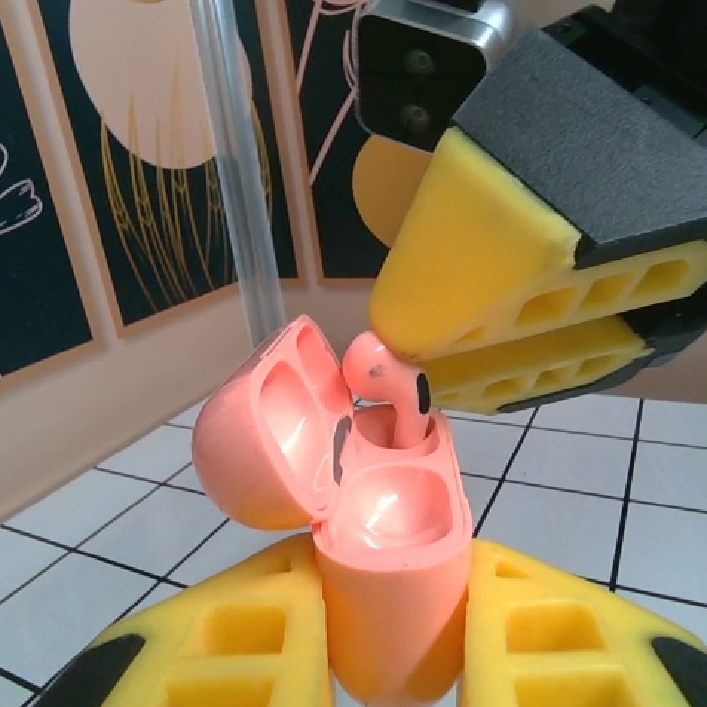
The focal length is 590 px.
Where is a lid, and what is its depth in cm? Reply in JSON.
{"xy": [271, 431], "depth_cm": 7.8}
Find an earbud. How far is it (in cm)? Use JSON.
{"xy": [373, 372], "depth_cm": 10.8}
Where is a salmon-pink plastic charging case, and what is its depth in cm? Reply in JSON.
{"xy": [287, 456], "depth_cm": 8.2}
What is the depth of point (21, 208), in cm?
56.1
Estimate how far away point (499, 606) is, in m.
0.074
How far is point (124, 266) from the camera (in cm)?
67.1
